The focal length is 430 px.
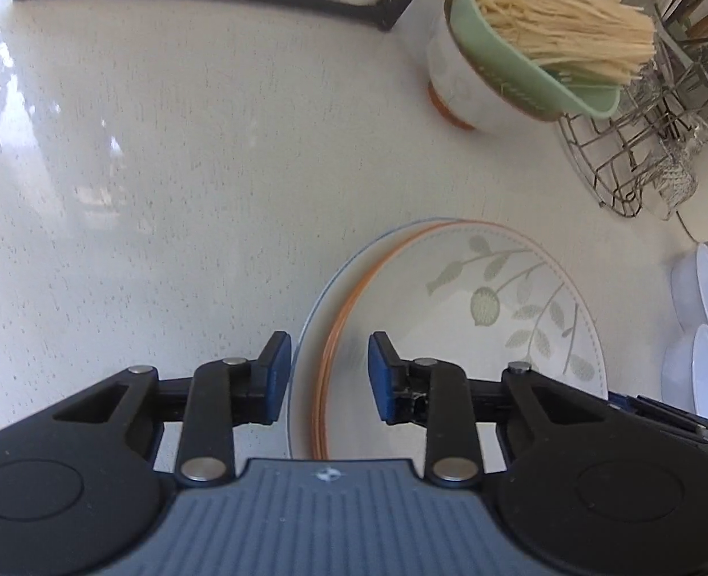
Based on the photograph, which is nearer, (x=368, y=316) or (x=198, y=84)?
(x=368, y=316)

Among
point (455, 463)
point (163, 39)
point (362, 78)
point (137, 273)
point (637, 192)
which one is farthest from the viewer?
point (637, 192)

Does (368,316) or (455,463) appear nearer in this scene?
(455,463)

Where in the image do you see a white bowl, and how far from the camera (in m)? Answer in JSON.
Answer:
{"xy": [451, 79], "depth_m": 0.245}

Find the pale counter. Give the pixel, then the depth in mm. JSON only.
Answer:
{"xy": [132, 170], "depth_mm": 189}

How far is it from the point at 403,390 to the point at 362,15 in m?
0.291

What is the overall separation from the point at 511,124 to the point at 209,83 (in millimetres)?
192

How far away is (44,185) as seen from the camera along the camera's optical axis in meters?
0.166

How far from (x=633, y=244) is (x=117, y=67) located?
0.489 meters

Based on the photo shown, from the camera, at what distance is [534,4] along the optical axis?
199mm

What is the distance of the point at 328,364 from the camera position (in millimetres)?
159

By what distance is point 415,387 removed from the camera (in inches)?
4.28

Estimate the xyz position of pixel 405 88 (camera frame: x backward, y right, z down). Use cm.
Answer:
(-28.8, 3.9, -14.4)

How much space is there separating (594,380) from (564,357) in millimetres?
23

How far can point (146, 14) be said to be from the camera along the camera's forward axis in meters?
0.208

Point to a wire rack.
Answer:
(634, 158)

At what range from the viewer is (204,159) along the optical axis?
0.208 m

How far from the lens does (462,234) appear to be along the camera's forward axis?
0.204 meters

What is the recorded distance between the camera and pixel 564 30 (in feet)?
0.678

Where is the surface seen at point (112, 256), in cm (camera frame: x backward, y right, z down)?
(-17.7, -11.2, -1.3)
